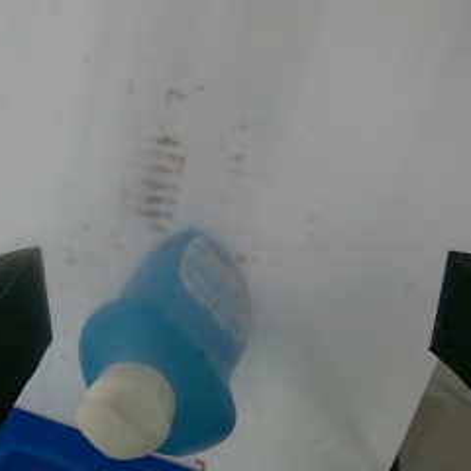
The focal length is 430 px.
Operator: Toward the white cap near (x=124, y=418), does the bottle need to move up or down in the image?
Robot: Down.
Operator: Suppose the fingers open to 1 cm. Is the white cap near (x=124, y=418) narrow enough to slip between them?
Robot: No.
